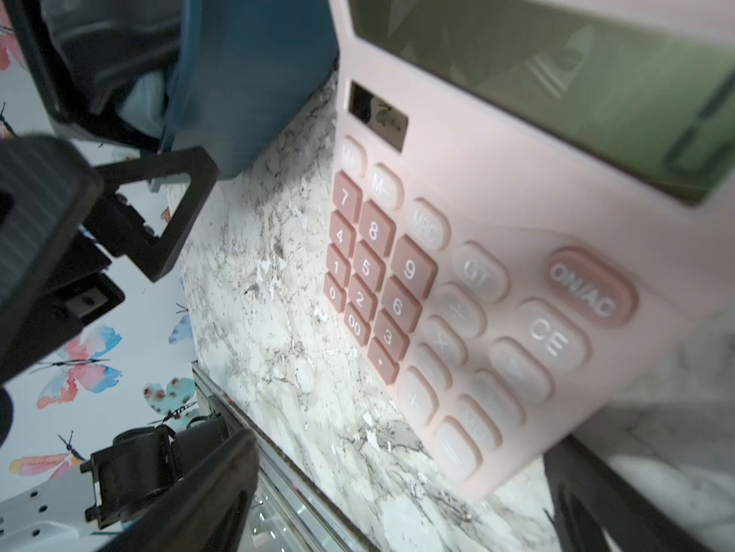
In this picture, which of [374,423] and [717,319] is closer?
[717,319]

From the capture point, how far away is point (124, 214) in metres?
0.18

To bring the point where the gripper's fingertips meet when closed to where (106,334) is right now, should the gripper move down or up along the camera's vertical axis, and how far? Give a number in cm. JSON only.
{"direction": "down", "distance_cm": 5.6}

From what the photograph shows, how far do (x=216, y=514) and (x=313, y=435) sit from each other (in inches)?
6.85

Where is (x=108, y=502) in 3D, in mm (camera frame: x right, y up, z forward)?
(-274, -224, 354)

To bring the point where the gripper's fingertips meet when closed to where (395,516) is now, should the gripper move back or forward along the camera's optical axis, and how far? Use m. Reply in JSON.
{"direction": "forward", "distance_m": 0.079}

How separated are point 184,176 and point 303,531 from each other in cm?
30.2

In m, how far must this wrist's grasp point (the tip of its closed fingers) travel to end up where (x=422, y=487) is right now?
0.08

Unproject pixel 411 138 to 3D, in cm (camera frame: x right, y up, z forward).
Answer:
(1.4, 3.8, 9.2)

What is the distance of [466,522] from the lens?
0.428 ft

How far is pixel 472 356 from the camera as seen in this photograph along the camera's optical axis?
0.293 ft

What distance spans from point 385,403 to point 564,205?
13.4 centimetres

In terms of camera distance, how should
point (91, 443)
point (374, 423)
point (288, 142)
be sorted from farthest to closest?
point (91, 443) > point (288, 142) > point (374, 423)

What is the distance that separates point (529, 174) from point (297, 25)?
0.388ft

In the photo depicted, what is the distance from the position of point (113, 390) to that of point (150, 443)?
33.2 centimetres

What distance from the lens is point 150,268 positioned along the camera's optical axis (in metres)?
0.18

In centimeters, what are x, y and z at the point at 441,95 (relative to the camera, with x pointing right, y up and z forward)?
(2.0, 4.4, 7.9)

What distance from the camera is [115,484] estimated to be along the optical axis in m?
0.36

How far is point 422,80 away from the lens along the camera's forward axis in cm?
8.3

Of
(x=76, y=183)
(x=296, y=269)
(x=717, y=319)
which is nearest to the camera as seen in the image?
(x=717, y=319)

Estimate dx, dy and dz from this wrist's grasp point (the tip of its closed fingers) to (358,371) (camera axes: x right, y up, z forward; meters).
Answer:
(-0.013, -0.002, 0.087)

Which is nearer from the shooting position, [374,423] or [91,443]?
[374,423]

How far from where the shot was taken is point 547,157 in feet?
0.20

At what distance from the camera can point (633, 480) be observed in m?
0.08

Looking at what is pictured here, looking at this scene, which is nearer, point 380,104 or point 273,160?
point 380,104

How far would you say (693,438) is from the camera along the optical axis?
67 mm

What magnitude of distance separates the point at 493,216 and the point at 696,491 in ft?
0.26
